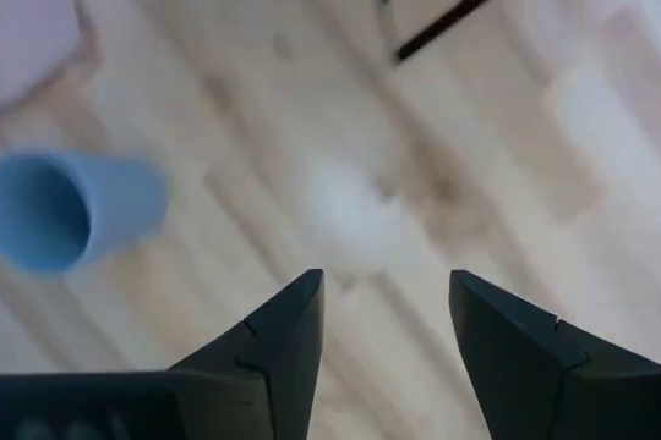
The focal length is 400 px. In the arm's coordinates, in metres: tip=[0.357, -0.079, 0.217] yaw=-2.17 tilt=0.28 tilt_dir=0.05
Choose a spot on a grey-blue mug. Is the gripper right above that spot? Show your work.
Grey-blue mug: pixel (71, 203)
Where the gripper would land: (420, 205)
Error right in the picture ≈ -0.271 m
Error up in the picture ≈ 0.003 m
Picture right, in the arm's axes = (cos(yaw), sin(yaw)) = (cos(-2.17), sin(-2.17)) = (-0.564, -0.826)
Picture up, in the arm's axes = (-sin(yaw), cos(yaw)) = (0.826, -0.564)
Move = error right · picture right + error up · picture up = -0.271 · (-0.564, -0.826) + 0.003 · (0.826, -0.564) = (0.155, 0.222) m
Target = tip + move = (0.357, -0.079) + (0.155, 0.222) = (0.512, 0.143) m
Distance to move = √(0.155² + 0.222²) = 0.271 m
Lined up (within 0.02 m)? 0.271 ≥ 0.02, so no
